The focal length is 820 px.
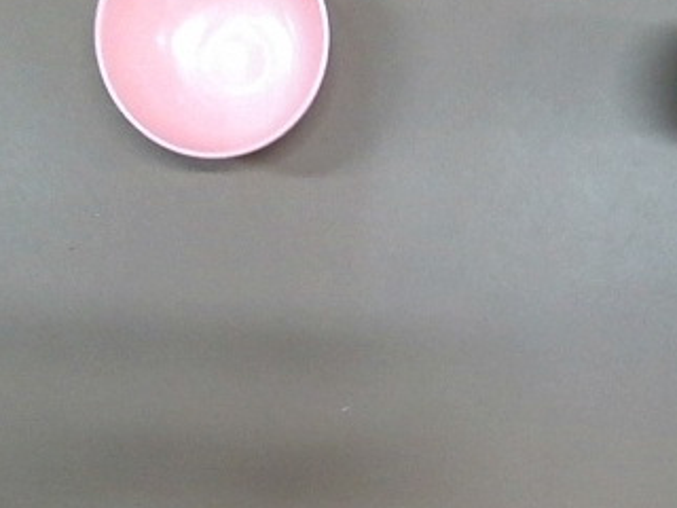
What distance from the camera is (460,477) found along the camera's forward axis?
0.52m

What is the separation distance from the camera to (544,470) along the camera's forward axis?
0.51m

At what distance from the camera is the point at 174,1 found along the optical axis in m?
0.52

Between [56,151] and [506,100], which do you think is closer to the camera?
[506,100]

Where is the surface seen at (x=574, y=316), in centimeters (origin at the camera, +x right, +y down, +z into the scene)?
(14.9, 3.9, 50.4)

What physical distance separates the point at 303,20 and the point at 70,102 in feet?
0.53

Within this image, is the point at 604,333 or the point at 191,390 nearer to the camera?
the point at 604,333

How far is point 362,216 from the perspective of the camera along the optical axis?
20.59 inches

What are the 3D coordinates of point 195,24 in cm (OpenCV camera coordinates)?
(-8.5, -13.8, 52.6)

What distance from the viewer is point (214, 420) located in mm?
538

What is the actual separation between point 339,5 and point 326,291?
0.18 metres

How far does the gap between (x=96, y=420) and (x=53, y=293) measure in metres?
0.09

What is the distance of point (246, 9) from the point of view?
0.52 metres

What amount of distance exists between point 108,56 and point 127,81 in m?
0.02

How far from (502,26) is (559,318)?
183 mm

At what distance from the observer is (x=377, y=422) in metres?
0.52

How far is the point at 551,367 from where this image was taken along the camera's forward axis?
0.51 m

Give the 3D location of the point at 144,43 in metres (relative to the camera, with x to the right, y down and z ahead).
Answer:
(-0.113, -0.123, 0.514)

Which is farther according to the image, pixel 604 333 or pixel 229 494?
pixel 229 494

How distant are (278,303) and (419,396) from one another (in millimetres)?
109

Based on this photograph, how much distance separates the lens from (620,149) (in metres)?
0.50
